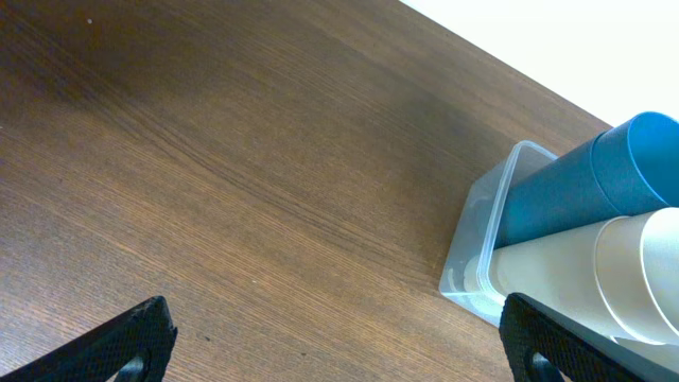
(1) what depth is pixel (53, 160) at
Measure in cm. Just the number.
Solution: 33.5
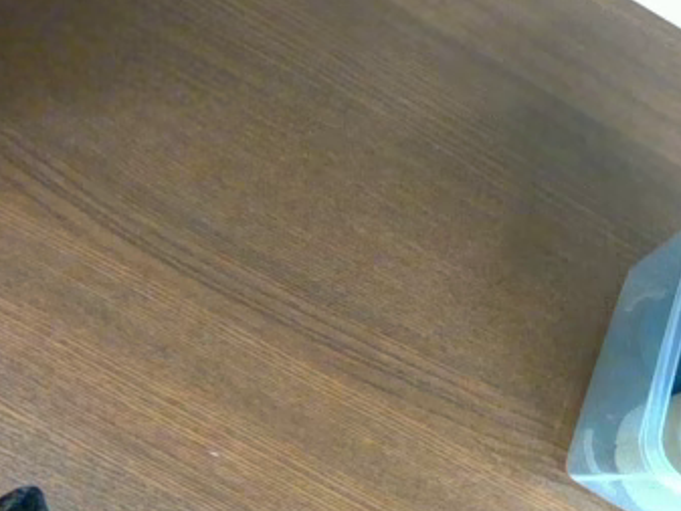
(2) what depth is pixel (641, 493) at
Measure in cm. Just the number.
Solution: 33.4
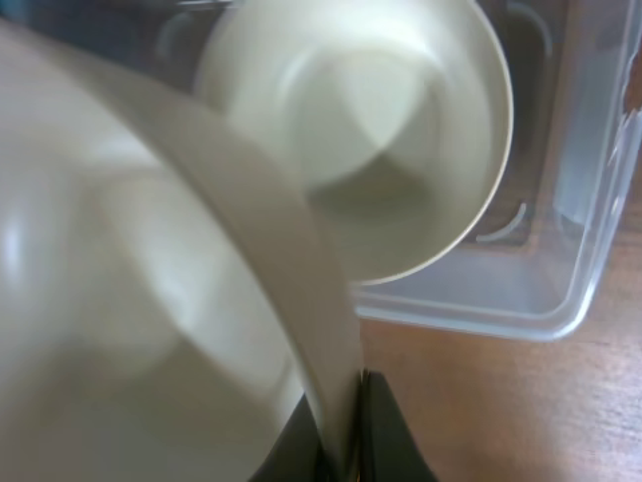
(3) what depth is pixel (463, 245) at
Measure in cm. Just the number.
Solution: 30.0
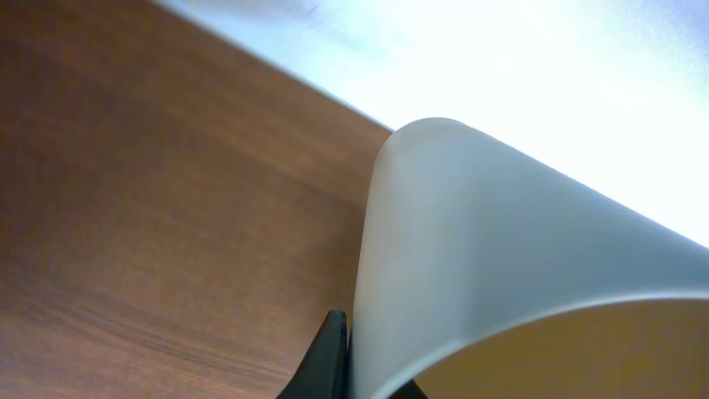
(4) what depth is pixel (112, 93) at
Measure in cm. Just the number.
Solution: 45.4
